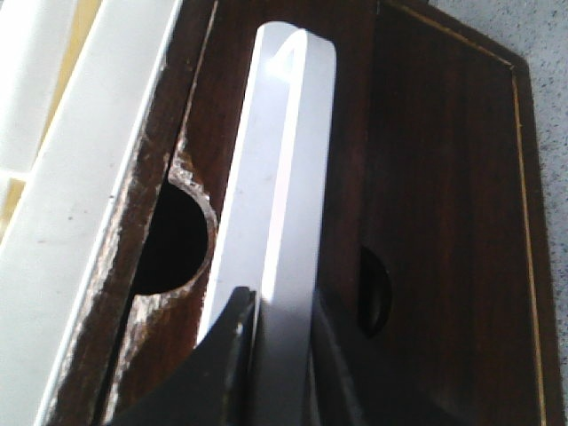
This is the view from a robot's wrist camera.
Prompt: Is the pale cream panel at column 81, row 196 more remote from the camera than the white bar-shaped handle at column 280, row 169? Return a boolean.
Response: True

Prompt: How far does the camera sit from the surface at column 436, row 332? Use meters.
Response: 0.185 meters.

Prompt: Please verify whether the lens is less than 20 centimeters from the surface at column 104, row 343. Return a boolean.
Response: True

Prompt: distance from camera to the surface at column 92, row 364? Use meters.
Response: 0.132 meters.

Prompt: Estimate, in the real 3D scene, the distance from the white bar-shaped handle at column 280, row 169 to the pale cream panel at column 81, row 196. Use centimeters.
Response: 7.2 centimeters.

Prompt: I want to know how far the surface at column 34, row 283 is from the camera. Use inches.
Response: 5.3 inches.

